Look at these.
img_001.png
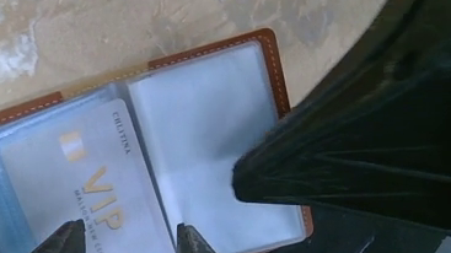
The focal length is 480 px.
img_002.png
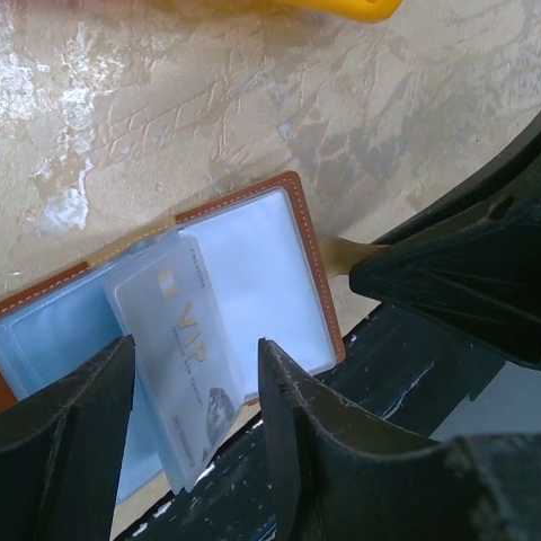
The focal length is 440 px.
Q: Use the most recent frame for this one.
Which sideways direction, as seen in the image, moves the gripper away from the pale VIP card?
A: right
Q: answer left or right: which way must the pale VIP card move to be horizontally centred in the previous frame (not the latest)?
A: right
